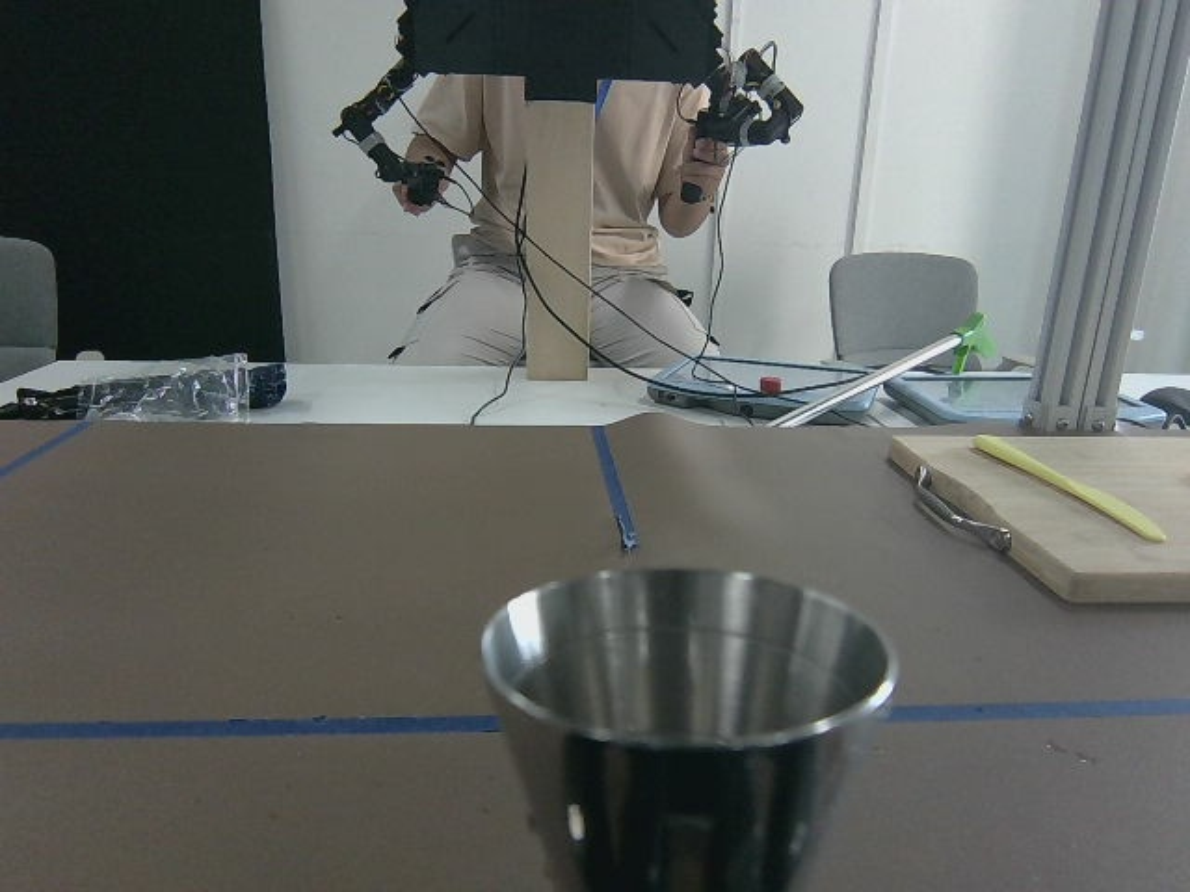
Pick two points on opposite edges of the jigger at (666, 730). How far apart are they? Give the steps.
Real size: about 9.0 cm
Edge pixels: (502, 730), (871, 730)
Apparent size = 871 - 502 = 369 px
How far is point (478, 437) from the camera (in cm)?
67.1
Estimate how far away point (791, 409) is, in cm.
110.2
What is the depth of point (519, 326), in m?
1.572
